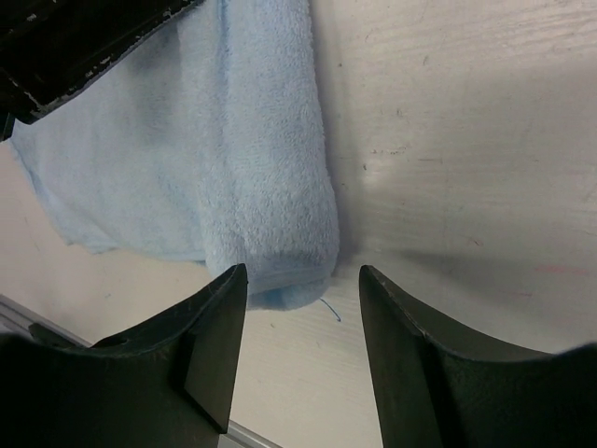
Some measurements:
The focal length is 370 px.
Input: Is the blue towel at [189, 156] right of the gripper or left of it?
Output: left
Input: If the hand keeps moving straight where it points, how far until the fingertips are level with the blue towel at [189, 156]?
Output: about 6.1 centimetres
